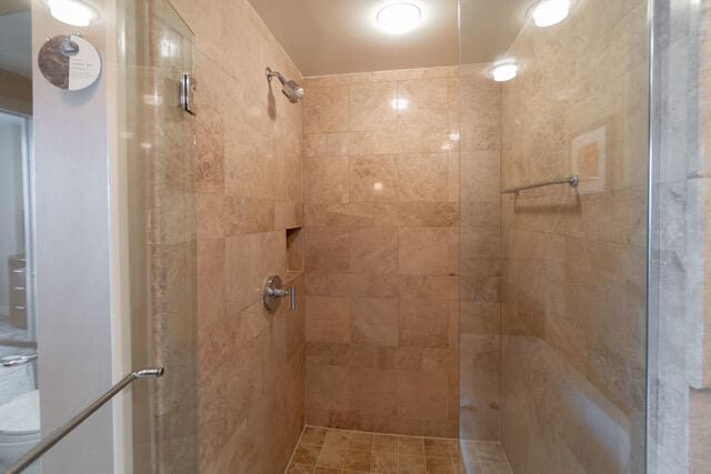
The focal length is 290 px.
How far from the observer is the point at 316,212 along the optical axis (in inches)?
77.1

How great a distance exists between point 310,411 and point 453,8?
247 cm

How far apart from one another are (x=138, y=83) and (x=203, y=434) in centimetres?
103

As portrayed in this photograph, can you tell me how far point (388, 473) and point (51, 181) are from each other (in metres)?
1.98

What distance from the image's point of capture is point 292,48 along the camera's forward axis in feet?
5.25

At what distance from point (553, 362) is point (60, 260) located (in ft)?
5.07

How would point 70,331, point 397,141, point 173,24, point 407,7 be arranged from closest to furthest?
point 70,331 < point 173,24 < point 407,7 < point 397,141

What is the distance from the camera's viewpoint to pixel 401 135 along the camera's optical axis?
1858mm

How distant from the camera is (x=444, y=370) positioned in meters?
1.88

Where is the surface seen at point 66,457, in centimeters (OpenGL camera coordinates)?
(-59, -45, -59)

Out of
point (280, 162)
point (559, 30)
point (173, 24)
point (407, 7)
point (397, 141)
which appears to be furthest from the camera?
point (397, 141)

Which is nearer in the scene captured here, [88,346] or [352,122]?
[88,346]

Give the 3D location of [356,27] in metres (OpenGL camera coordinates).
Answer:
(0.00, 1.03, -1.42)

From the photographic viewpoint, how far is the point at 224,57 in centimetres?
103

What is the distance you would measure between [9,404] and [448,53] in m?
2.11

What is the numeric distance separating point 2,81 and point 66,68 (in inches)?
4.3

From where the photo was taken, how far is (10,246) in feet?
1.68

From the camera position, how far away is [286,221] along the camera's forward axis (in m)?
1.66

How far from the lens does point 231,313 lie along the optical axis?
43.0 inches

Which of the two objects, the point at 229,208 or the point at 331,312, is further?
the point at 331,312

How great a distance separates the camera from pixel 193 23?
867 mm

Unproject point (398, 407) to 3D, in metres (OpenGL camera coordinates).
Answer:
(0.29, -1.15, -1.93)
